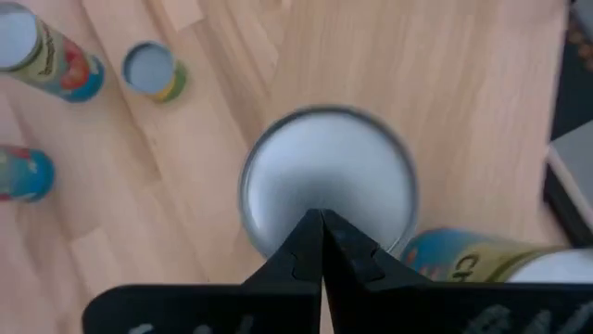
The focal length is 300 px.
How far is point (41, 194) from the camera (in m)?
0.36
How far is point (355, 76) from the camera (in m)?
0.22
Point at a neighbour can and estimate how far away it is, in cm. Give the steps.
Location: (25, 163)
Opposite edges: (27, 148), (27, 200)
Span in the image = 200 - 148 = 52 px
True span ≈ 6.1 cm
Depth = focal length * true span / span in the image = 300 * 6.1 / 52 = 35.2 cm
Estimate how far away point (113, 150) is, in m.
0.37
